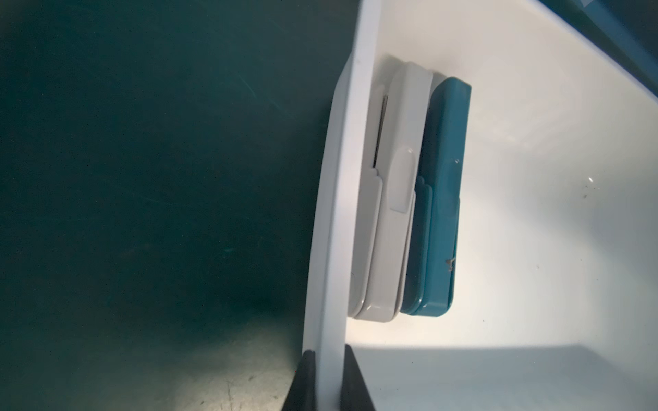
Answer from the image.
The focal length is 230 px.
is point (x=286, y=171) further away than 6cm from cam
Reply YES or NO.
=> YES
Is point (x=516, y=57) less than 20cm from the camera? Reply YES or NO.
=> YES
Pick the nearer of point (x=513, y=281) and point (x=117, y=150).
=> Of point (x=117, y=150) and point (x=513, y=281), the one nearer the lens is point (x=117, y=150).
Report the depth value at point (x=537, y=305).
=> The camera is separated from point (x=537, y=305) by 19.9cm.
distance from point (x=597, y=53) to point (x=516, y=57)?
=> Taking depth into account, point (x=597, y=53) and point (x=516, y=57) are 4.1cm apart.
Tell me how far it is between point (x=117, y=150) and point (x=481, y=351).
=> The distance of point (x=117, y=150) from point (x=481, y=351) is about 26.8cm.
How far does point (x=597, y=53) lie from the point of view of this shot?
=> In this image, the depth of point (x=597, y=53) is roughly 12.3cm.
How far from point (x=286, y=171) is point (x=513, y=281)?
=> From point (x=513, y=281) to point (x=286, y=171) it is 20.1cm.
